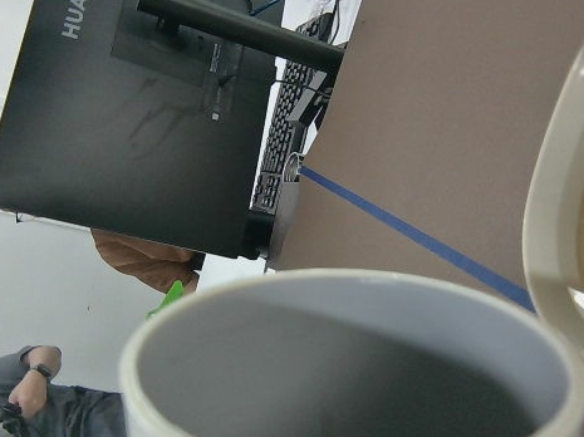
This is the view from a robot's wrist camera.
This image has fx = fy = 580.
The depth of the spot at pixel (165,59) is 29.3 inches.
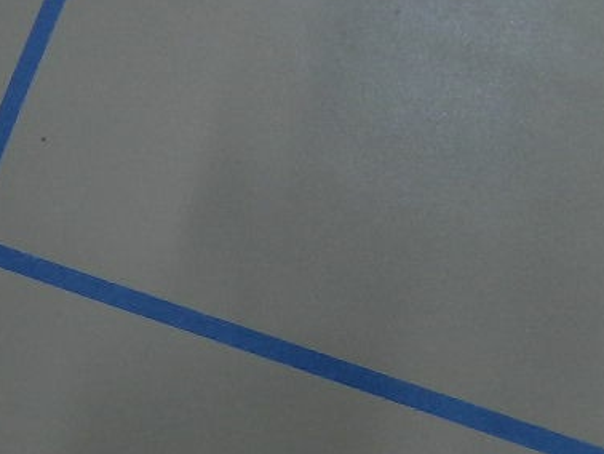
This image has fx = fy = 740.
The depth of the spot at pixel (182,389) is 12.6 inches.
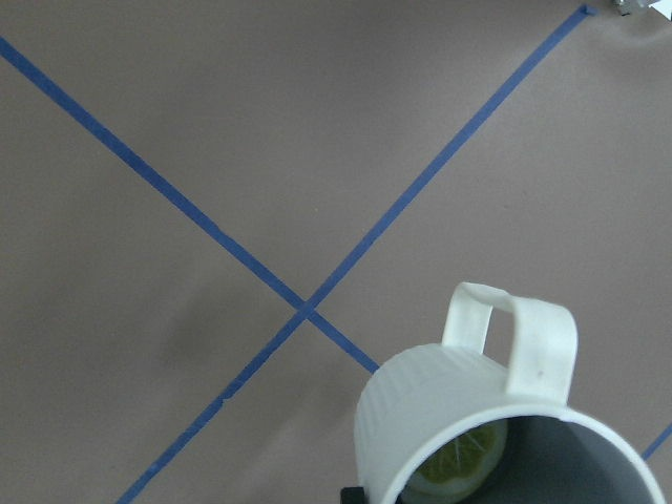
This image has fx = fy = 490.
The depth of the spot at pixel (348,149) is 15.3 inches.
